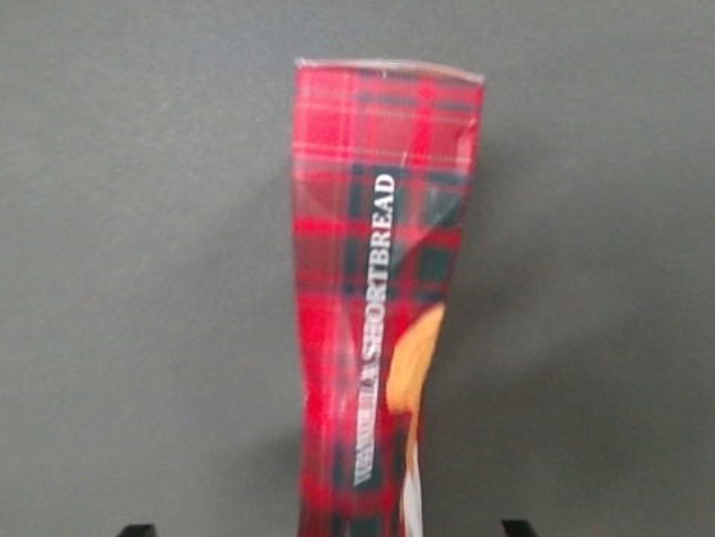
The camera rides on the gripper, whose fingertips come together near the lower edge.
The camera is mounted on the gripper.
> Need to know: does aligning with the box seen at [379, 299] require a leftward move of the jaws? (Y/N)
N
